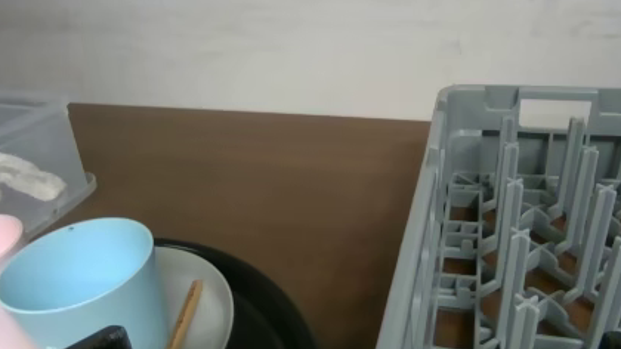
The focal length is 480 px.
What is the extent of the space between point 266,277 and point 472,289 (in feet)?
0.479

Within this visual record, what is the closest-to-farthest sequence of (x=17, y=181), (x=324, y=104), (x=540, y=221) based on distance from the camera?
(x=540, y=221)
(x=17, y=181)
(x=324, y=104)

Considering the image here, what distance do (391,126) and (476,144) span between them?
7.35 inches

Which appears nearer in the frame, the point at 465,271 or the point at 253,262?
the point at 465,271

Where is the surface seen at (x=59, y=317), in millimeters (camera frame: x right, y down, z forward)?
(-118, 68, 238)

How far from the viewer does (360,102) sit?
0.636m

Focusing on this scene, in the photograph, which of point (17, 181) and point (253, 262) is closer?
point (253, 262)

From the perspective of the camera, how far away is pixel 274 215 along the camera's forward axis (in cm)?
46.3

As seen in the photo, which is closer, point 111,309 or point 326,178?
point 111,309

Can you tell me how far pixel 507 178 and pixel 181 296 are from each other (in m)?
0.270

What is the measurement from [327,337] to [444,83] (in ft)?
1.240

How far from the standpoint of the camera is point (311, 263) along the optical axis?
39.1 cm

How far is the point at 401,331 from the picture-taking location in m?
0.186

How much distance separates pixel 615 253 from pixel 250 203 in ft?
1.087

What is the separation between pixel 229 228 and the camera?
17.75 inches

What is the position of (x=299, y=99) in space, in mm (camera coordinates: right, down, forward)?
(-14, -102, 665)

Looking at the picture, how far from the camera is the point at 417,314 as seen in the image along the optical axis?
212 millimetres

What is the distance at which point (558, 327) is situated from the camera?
285mm

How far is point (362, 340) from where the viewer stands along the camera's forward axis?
313 mm

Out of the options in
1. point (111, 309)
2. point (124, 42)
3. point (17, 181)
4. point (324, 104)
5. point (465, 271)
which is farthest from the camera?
point (124, 42)

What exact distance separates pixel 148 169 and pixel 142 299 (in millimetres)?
336

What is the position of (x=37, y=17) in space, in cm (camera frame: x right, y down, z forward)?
(-40.3, -23.4, 75.6)

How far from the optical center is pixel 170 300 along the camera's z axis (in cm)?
35.8
